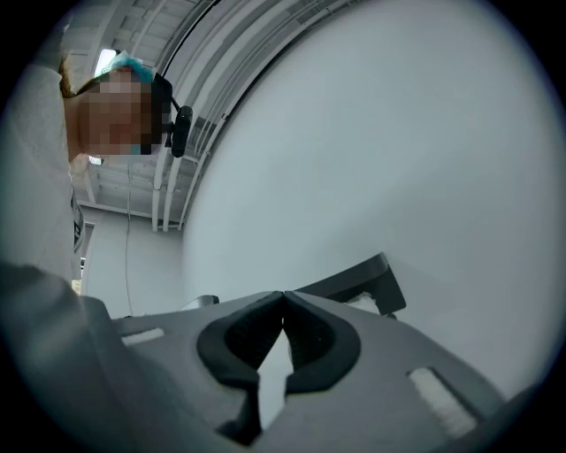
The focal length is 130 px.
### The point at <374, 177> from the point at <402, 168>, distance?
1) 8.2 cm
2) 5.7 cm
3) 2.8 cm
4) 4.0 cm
2)

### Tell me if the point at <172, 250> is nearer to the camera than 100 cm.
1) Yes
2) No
2)

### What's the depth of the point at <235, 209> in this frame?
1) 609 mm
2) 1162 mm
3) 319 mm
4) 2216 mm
1)

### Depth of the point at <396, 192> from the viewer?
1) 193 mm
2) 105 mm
1)

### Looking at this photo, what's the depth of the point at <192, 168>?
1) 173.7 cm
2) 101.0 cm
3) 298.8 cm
1)

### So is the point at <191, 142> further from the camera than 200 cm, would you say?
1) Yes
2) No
2)

